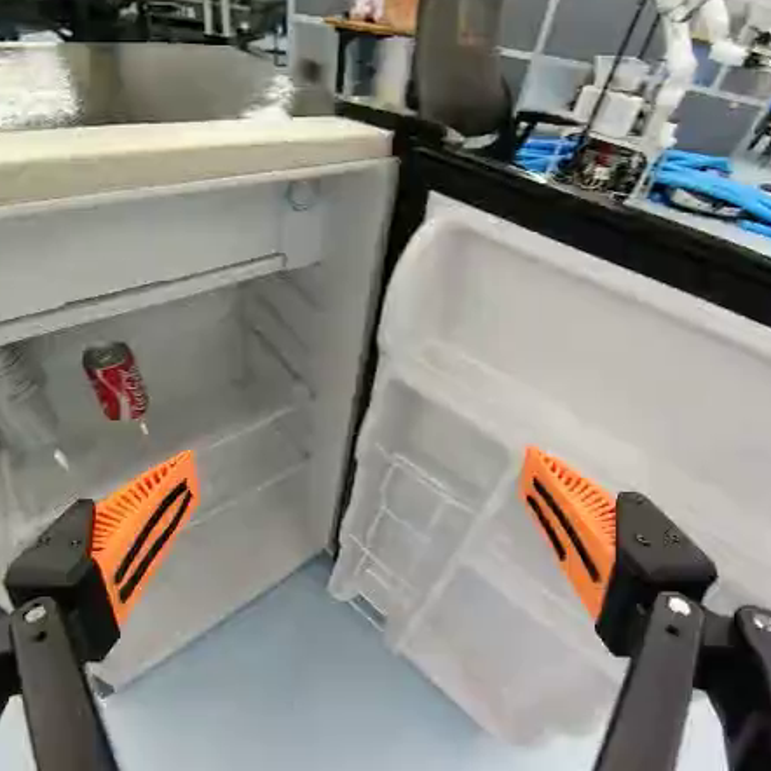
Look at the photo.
In the real world, how wide is the small red can?
1: 58 millimetres
2: 32 millimetres
1: 58 millimetres
